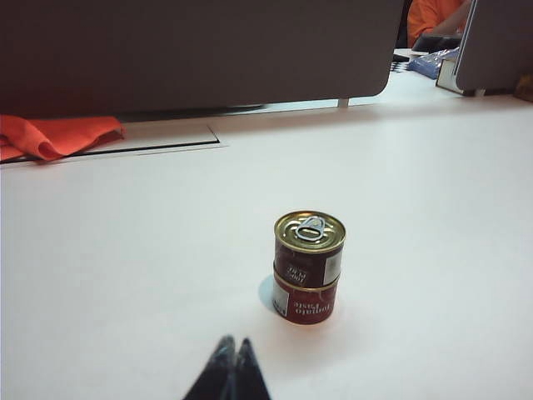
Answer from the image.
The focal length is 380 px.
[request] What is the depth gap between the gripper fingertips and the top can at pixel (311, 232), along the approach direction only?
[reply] Approximately 0.173 m
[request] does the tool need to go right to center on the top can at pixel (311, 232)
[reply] Yes
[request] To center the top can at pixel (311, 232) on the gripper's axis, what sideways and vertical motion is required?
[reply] Right 0.036 m and down 0.080 m
